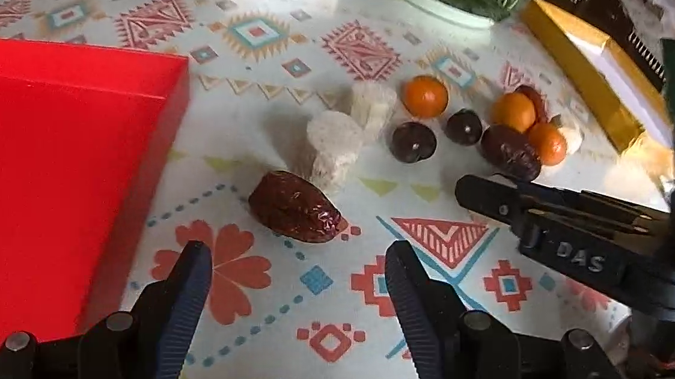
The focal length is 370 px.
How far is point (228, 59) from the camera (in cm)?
26.8
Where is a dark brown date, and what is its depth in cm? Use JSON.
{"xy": [285, 203], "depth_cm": 16.5}
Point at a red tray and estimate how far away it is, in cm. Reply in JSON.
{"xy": [1, 178], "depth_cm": 15.9}
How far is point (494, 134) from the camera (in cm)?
23.0
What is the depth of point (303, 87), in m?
0.259
